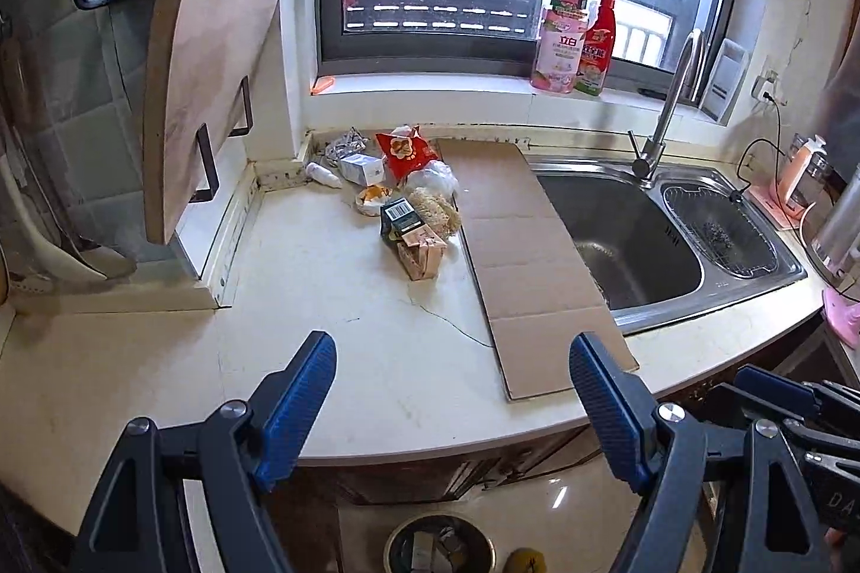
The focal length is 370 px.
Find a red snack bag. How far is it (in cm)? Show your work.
Location: (405, 154)
Edge pixels: (386, 159), (422, 137)
Size in pixels = √((422 − 386)² + (159 − 137)²) = 42 px
Real size ≈ 6.4 cm
Depth = focal length × real size / size in pixels = 370 × 6.4 / 42 = 56.4 cm
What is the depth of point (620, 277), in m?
0.750
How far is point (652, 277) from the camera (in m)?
0.675
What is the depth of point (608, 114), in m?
0.725
